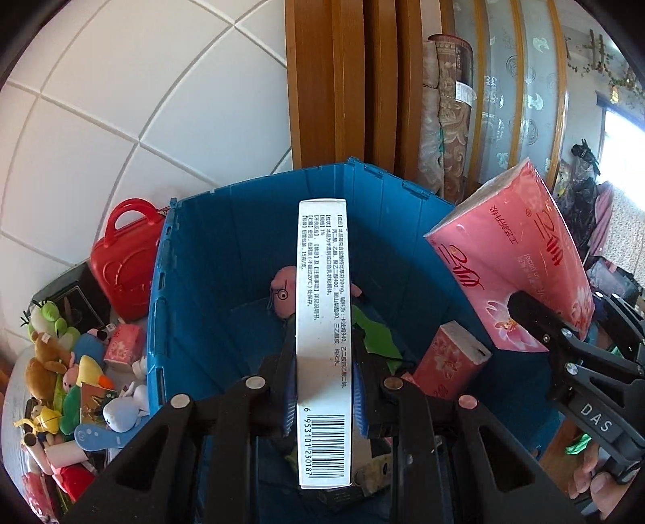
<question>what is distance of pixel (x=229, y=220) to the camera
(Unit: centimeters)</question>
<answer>46.5 centimetres</answer>
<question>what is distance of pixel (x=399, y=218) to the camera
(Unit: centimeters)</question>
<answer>41.2 centimetres</answer>
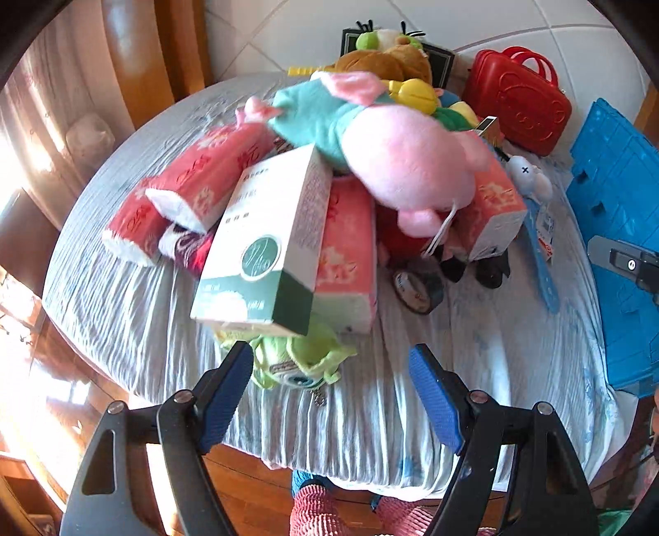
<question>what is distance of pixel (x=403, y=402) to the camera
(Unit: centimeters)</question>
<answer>19.9 centimetres</answer>
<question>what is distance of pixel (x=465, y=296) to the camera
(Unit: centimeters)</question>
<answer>25.2 centimetres</answer>
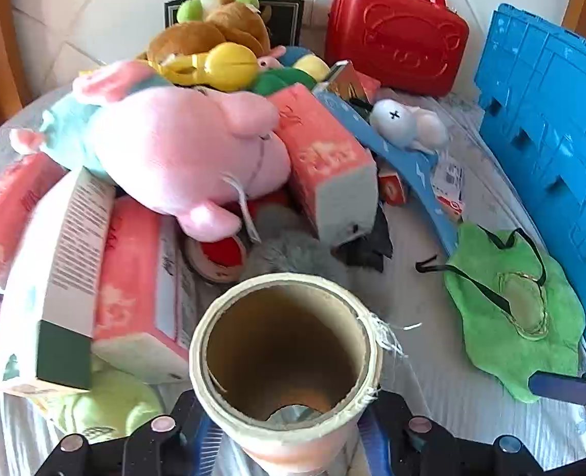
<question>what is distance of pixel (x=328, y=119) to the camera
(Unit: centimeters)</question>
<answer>22.3 centimetres</answer>
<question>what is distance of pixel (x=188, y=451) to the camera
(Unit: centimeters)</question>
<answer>6.2 centimetres</answer>
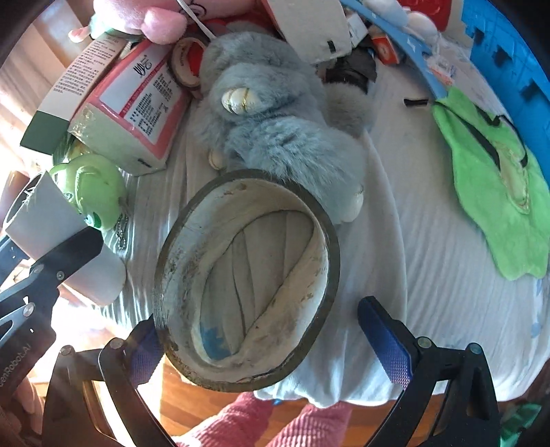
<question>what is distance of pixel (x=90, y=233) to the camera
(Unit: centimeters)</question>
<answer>8.7 centimetres</answer>
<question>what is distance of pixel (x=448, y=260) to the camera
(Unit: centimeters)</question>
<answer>10.5 centimetres</answer>
